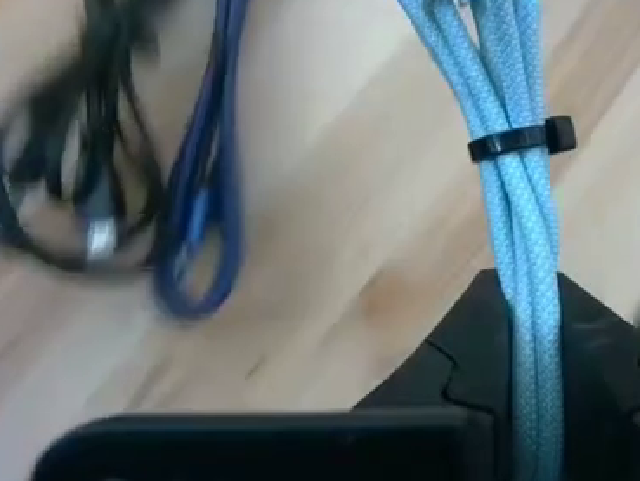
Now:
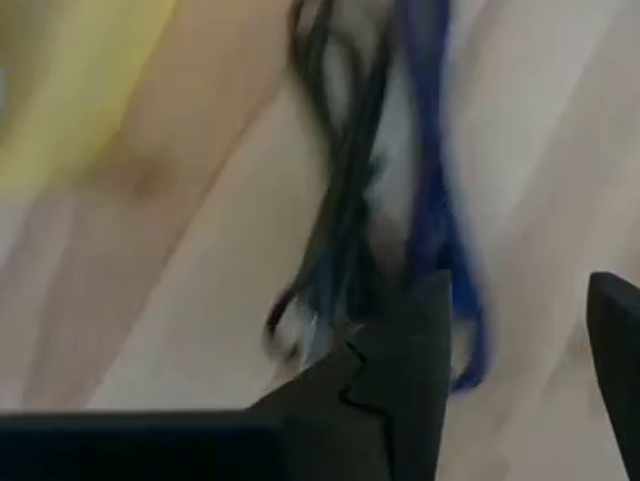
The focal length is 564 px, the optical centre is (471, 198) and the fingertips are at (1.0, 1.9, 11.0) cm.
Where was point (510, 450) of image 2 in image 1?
[264, 401]
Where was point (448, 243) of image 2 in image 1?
[217, 164]
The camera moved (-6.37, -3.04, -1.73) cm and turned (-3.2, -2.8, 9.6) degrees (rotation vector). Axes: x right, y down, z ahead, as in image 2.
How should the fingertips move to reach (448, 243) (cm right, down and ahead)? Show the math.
In image 1: (217, 164)
Lens distortion: small
With the camera's turn undone = (217, 164) rotated by (3.2, 2.8, -9.6) degrees = (244, 173)
Parallax in x = 244 - 448 = -204 px
Pixels from centre = 244 - 471 = -227 px
Depth = (focal length * move right - pixels from centre * move ahead) / parallax = (564 * (-6.37) - (-227) * (-1.73)) / (-204) = (-3592.68 - 392.71) / (-204) = -3985.39 / (-204) = 19.5 cm
Right of the camera = (x - centre x) * depth / focal length = (448 - 471) * 19.5 / 564 = -0.8 cm
Down from the camera = (y - centre y) * depth / focal length = (243 - 198) * 19.5 / 564 = 1.6 cm
Offset = (right, down, depth) - fingertips = (-0.8, 1.6, 19.5) - (1.0, 1.9, 11.0) = (-1.8, -0.3, 8.5) cm
Is that point where the fingertips would close? no
